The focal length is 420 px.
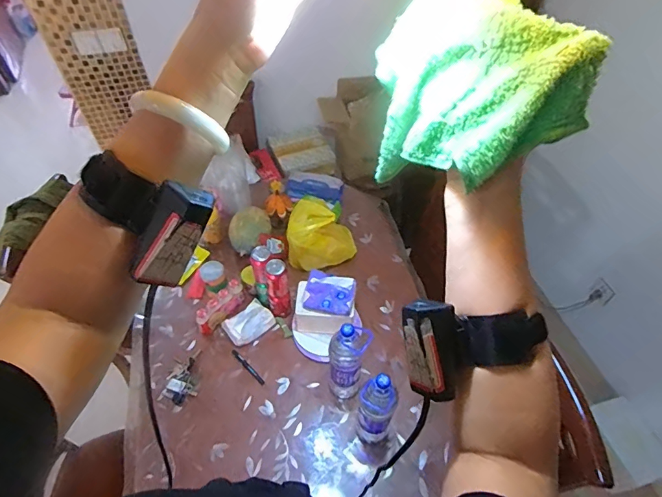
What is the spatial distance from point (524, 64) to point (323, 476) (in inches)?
40.53

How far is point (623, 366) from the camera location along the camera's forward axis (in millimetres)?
1660

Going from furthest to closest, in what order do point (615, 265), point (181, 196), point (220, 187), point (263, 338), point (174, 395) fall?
point (615, 265)
point (220, 187)
point (263, 338)
point (174, 395)
point (181, 196)

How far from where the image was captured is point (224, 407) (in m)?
1.144

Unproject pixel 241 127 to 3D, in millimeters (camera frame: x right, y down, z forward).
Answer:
(-401, -542, 1885)

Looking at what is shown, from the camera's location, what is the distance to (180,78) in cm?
27.6

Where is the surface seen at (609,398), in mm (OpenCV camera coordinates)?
(1101, 592, 1665)

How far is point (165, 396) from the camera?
1139 millimetres

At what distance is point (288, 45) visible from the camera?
1.840 metres

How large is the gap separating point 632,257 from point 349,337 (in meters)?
1.415

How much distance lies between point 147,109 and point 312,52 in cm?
177.9

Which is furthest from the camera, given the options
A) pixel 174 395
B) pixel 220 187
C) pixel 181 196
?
pixel 220 187

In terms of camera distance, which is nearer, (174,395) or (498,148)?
(498,148)

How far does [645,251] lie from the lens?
1673 mm

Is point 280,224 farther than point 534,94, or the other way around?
point 280,224

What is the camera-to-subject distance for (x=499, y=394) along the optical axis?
0.286 meters

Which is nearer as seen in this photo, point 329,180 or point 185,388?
point 185,388

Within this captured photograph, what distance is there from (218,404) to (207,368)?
0.352 ft

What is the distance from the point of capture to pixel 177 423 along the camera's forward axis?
3.655 feet

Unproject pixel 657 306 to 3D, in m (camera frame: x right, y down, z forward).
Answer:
(1.222, 0.218, 1.576)

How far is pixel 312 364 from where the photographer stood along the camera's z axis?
1.221 m

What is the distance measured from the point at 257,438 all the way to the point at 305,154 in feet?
4.145

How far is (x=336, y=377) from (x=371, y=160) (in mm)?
1291
